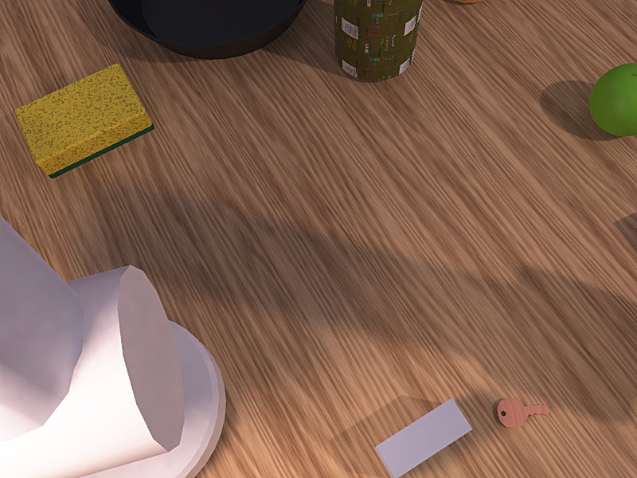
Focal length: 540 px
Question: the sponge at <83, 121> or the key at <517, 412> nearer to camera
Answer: the key

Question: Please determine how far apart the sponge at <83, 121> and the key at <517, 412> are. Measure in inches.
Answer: approx. 18.6 in

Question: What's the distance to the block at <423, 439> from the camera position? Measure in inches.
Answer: approx. 15.5 in

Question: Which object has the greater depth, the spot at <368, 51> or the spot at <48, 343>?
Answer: the spot at <368, 51>

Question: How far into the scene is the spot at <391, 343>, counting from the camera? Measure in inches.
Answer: approx. 18.0 in

